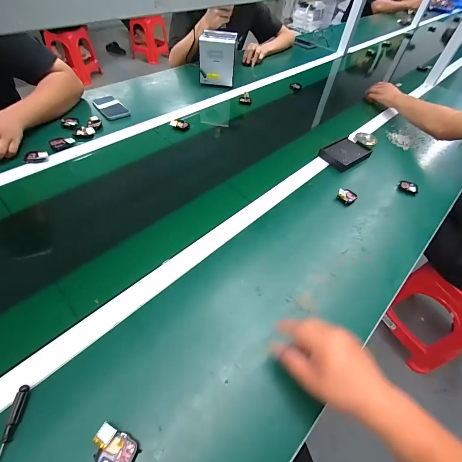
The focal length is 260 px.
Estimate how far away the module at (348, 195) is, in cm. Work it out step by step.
Edges: (338, 191), (354, 201)
Actual size ≈ 4.8 cm
Apparent size = √((354 - 338)² + (201 - 191)²) = 19 px
Distance from the camera = focal length · actual size / apparent size = 260 · 4.8 / 19 = 65.7 cm
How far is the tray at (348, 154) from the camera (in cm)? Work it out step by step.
Edges: (318, 154), (371, 150)
Actual size ≈ 15.5 cm
Apparent size = √((371 - 318)² + (154 - 150)²) = 53 px
Distance from the camera = focal length · actual size / apparent size = 260 · 15.5 / 53 = 76.0 cm
